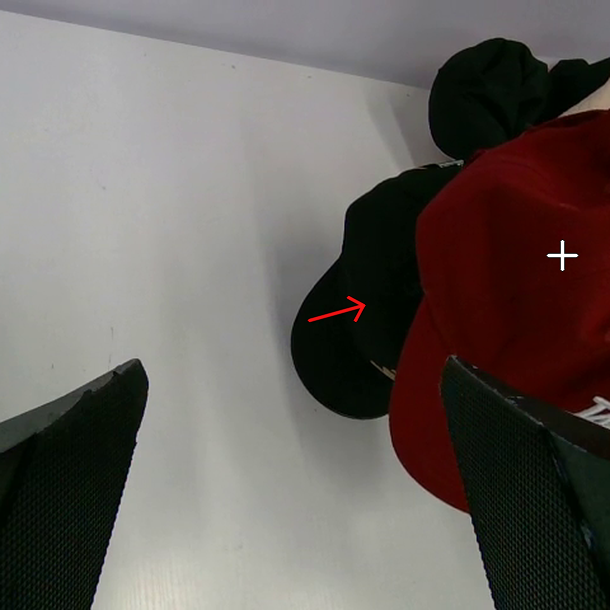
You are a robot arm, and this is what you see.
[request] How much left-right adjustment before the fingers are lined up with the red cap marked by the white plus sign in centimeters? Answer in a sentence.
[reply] Measured left/right from the fingertips, the red cap marked by the white plus sign sits 12.9 centimetres to the right.
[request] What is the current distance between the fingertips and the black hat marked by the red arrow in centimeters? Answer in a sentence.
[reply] Measured at the fingertips, my distance to the black hat marked by the red arrow is 22.9 centimetres.
